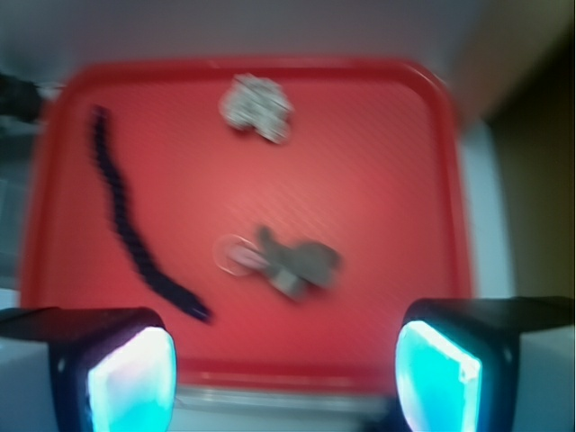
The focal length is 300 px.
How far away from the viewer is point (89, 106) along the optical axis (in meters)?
0.313

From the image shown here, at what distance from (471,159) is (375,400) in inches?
9.59

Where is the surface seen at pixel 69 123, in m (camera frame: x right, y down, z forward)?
(-0.222, -0.105, 0.309)

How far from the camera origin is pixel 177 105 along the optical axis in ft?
1.008

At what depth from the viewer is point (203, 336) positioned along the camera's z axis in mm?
265

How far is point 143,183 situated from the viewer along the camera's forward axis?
0.965 ft

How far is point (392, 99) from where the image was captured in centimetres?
29.6

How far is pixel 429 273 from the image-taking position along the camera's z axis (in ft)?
0.872

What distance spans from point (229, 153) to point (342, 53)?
0.498 ft

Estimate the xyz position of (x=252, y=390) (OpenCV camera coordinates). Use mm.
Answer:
(-18, 148, 254)

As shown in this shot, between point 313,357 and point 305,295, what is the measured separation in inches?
2.13

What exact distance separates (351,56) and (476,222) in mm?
204

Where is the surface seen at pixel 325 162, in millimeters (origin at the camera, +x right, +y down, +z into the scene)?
(50, -56, 289)

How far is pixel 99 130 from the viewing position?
30.7 cm

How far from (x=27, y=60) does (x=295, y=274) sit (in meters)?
0.391

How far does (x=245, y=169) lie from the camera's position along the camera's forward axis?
29.2 cm

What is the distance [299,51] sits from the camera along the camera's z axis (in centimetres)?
29.5

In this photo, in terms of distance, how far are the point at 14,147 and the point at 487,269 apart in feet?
1.689
